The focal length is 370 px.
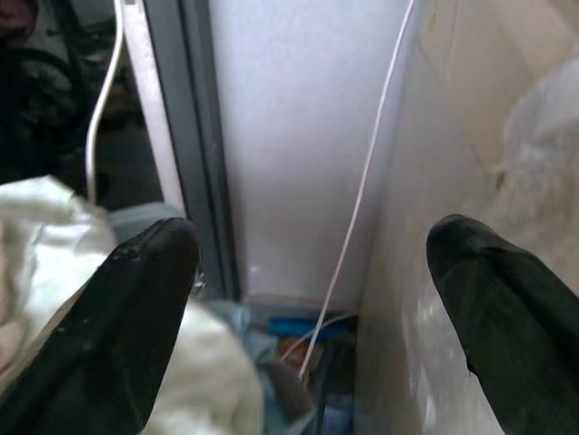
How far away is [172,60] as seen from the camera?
60.9 cm

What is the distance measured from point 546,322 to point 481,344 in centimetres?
2.0

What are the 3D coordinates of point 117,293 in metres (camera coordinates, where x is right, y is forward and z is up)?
(-0.030, 0.065, -0.013)

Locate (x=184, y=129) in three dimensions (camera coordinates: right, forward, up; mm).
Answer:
(-196, 691, 164)

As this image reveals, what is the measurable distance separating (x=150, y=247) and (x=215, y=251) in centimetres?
82.5

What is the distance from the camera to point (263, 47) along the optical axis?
0.63 meters

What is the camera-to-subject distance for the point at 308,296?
984 mm

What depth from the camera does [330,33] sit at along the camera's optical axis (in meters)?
0.60

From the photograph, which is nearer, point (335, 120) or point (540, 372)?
point (540, 372)

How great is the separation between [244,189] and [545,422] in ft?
2.56

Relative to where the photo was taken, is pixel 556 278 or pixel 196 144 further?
pixel 196 144

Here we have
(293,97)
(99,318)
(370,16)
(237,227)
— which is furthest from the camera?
(237,227)

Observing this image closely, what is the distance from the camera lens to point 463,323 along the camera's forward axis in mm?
85

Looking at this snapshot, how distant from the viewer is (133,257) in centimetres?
7.3

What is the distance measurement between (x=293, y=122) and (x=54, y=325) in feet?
2.24

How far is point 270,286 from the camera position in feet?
3.23

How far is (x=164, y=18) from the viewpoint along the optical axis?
22.27 inches

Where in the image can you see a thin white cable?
[360, 198]
